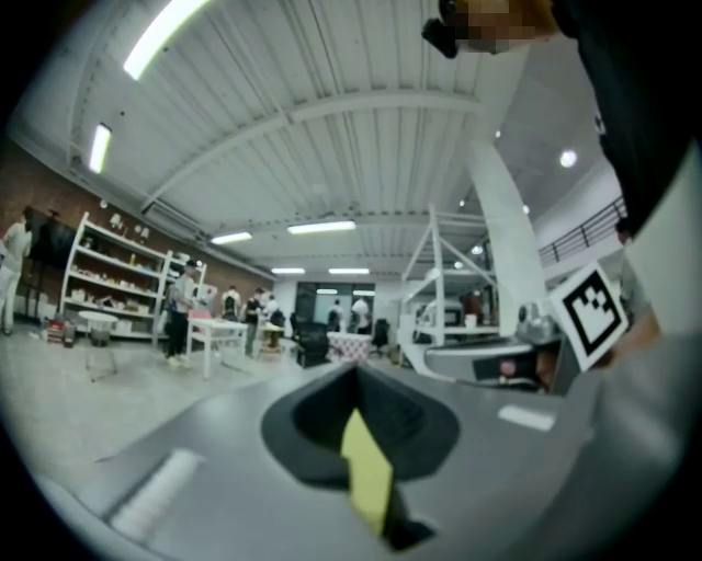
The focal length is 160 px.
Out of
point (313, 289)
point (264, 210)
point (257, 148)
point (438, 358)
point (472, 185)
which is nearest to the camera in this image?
point (438, 358)

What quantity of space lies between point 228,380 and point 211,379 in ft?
0.83

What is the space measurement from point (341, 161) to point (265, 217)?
2.02 meters

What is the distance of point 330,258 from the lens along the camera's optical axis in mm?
5081

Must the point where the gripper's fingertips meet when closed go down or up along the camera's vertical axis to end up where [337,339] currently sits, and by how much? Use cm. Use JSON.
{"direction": "down", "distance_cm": 87.2}

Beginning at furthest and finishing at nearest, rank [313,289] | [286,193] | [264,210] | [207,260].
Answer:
[313,289]
[207,260]
[264,210]
[286,193]

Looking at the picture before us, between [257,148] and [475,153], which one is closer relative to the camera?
[475,153]

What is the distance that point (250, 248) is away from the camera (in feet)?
14.70

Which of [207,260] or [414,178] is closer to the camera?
[414,178]

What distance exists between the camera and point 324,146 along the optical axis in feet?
5.12

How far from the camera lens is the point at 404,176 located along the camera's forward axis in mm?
1938

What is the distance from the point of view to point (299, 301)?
5.57 m

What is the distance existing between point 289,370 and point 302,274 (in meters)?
3.63

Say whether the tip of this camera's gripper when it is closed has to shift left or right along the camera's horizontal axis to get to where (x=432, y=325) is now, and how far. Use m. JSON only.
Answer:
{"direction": "right", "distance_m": 0.696}

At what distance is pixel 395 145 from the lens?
149.4 centimetres

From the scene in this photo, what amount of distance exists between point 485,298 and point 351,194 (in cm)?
696.9

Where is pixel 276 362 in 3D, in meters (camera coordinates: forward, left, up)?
(3.141, 1.599, -1.719)

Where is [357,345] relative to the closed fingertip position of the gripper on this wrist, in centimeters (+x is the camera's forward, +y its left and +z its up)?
(235.6, -7.1, -94.4)

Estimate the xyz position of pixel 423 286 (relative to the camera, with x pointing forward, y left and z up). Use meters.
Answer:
(1.514, -0.694, -0.046)

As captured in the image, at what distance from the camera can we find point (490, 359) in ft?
0.34

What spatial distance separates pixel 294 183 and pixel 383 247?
2651 mm

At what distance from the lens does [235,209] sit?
2677 millimetres

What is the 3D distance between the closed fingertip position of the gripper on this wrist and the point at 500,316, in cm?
127.4

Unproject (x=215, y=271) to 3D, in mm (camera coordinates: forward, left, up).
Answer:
(3971, 3941, 309)

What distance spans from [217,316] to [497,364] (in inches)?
220.42

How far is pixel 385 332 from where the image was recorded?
15.109ft

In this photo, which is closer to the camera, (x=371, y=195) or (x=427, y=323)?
(x=427, y=323)
